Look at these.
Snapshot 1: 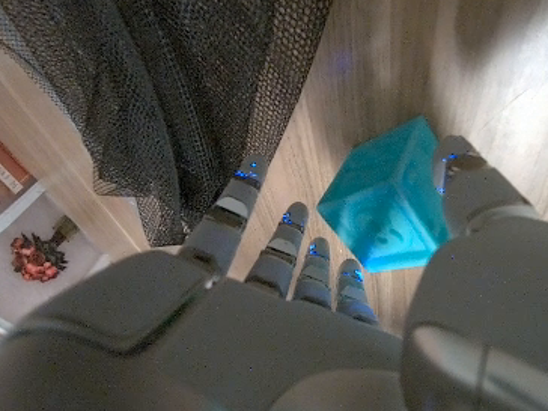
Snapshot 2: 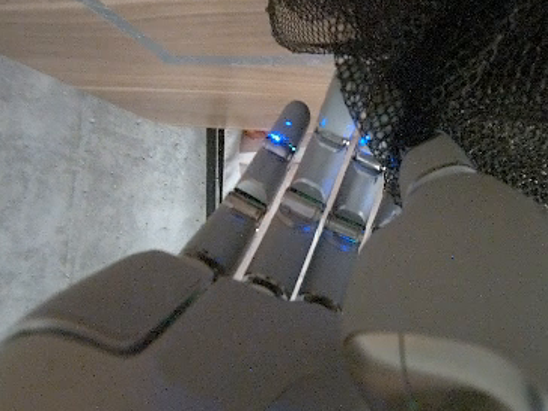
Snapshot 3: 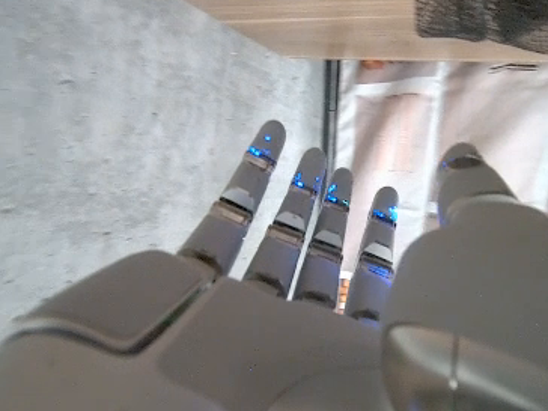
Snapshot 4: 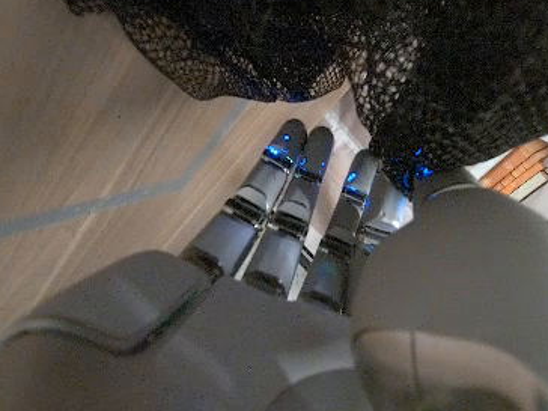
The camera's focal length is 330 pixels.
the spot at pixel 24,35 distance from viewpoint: 142 mm
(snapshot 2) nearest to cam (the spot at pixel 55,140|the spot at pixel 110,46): The spot at pixel 110,46
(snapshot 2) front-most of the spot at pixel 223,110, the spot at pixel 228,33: The spot at pixel 228,33
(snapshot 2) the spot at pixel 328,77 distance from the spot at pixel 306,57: 42 mm
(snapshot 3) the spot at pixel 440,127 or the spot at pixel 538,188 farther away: The spot at pixel 440,127
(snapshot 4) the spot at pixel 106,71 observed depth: 178 mm
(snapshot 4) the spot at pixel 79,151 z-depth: 209 mm
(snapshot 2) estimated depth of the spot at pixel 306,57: 322 mm
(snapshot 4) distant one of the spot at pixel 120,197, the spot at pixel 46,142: The spot at pixel 120,197
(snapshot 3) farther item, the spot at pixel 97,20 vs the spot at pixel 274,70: The spot at pixel 274,70
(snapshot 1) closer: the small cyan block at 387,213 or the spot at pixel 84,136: The small cyan block at 387,213
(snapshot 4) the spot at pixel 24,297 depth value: 297 mm
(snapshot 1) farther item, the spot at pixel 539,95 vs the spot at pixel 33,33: The spot at pixel 33,33
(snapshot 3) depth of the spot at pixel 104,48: 448 mm
